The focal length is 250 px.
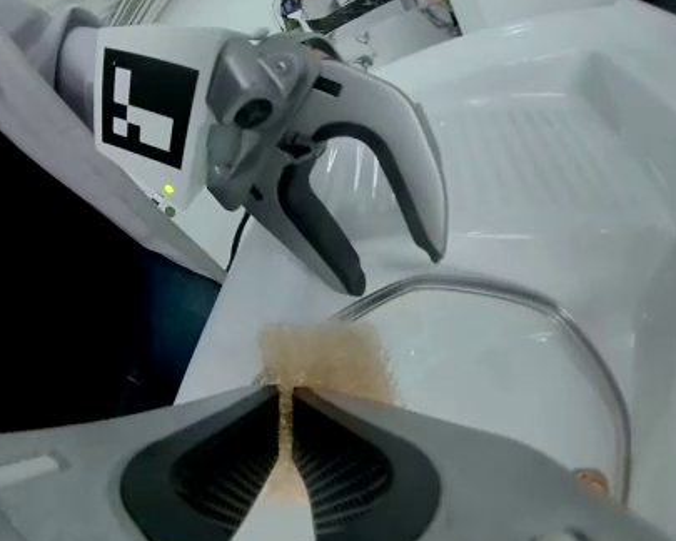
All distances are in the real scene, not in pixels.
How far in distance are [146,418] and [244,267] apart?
6.19 inches

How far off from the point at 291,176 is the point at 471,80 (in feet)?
0.857

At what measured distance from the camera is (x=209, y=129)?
0.328 ft

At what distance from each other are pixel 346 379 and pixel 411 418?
5.0cm

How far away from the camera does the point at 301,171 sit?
0.438 ft

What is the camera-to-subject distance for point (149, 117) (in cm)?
8.3

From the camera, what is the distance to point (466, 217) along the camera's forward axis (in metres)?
0.189

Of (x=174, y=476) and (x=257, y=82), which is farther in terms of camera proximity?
(x=257, y=82)

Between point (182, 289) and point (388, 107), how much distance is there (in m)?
0.261

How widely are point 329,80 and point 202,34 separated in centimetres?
5.7

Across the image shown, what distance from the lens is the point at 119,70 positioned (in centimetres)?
6.5

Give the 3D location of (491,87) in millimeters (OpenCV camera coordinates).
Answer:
(179, -198, 230)

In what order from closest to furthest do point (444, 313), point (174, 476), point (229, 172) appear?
point (174, 476)
point (229, 172)
point (444, 313)

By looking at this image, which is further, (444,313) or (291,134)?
(444,313)

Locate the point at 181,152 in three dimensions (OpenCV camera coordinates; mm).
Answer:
(-73, -57, 98)

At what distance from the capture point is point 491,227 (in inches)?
6.95

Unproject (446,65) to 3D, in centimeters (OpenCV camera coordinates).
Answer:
(13.5, -23.1, 23.9)

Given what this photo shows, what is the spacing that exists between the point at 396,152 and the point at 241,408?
0.124m

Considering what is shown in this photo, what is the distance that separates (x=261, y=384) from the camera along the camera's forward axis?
106 millimetres

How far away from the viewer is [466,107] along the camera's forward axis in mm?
248

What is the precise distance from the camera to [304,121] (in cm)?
11.0

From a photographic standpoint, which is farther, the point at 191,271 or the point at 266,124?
the point at 191,271

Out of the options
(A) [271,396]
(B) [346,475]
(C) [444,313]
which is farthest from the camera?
(C) [444,313]
